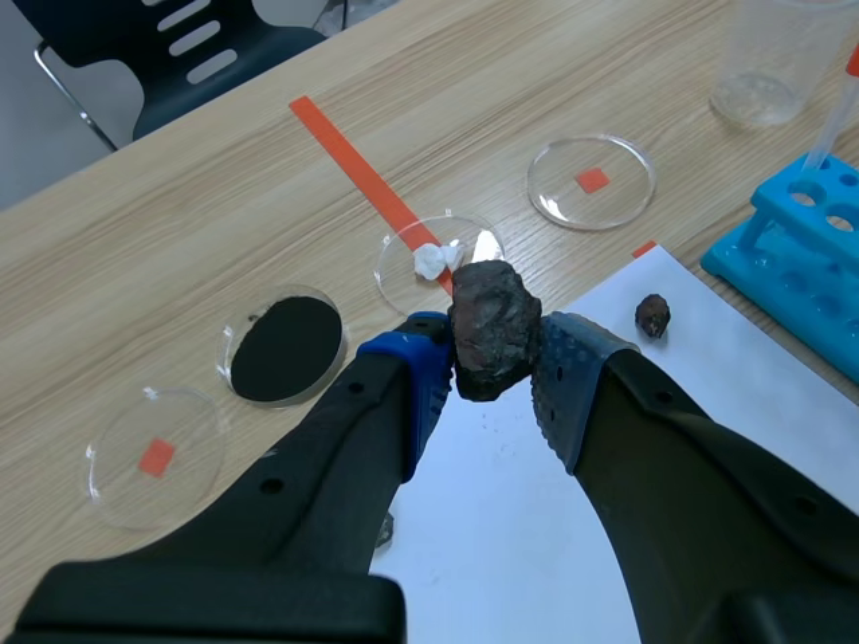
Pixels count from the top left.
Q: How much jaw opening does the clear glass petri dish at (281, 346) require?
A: 8.8 cm
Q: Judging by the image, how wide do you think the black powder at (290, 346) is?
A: 8.2 cm
